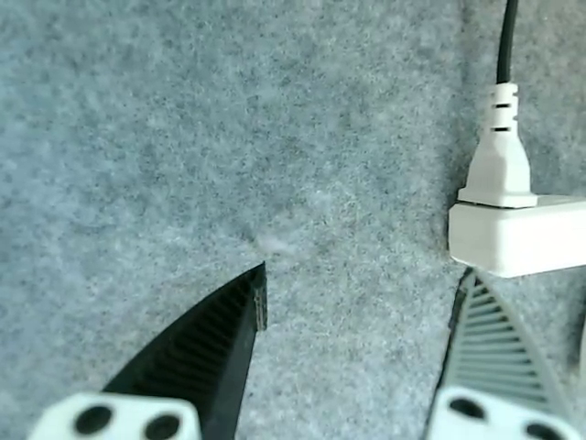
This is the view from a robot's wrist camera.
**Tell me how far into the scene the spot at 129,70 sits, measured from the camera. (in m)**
Its depth is about 0.124 m.

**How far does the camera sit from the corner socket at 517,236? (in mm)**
I'd estimate 125 mm.

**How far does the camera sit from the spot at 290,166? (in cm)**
13.7 cm from the camera.

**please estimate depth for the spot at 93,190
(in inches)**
Somewhere near 4.9 in.

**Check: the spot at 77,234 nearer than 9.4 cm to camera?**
No.

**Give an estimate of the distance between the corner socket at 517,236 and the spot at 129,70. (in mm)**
I get 127 mm.

